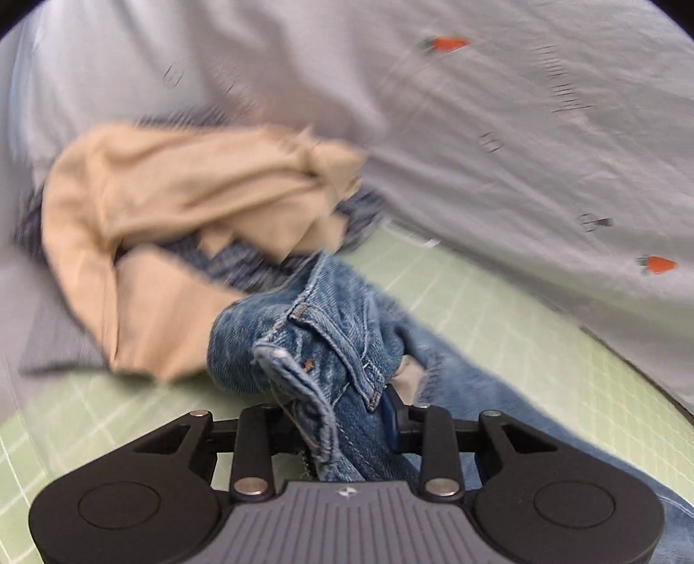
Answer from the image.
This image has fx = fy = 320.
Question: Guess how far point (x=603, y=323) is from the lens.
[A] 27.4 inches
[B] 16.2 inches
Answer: [B] 16.2 inches

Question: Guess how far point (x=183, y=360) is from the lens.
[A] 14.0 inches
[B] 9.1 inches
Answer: [B] 9.1 inches

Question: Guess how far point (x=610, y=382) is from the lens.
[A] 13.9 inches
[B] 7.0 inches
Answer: [A] 13.9 inches

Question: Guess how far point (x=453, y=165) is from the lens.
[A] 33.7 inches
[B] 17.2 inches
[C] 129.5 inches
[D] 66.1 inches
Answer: [B] 17.2 inches

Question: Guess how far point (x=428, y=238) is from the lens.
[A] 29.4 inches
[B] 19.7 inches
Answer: [B] 19.7 inches

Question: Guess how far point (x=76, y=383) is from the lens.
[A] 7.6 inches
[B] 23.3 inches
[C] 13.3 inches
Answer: [A] 7.6 inches

